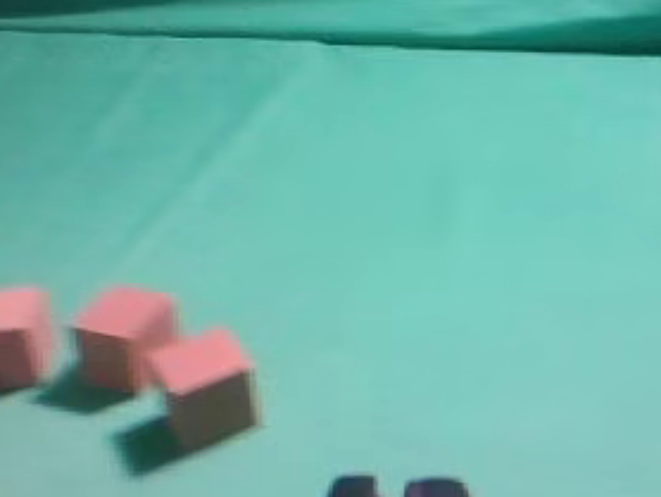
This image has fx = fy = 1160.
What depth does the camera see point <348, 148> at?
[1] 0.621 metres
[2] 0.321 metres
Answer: 1
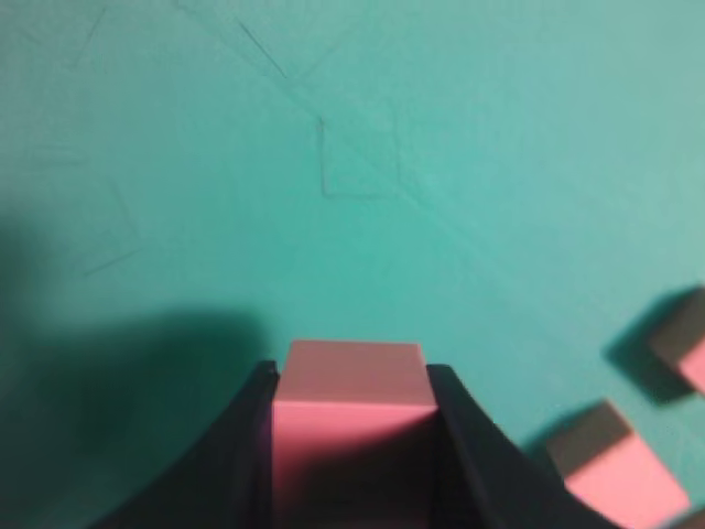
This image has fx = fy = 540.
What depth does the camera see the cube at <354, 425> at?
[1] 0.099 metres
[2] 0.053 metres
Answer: 1
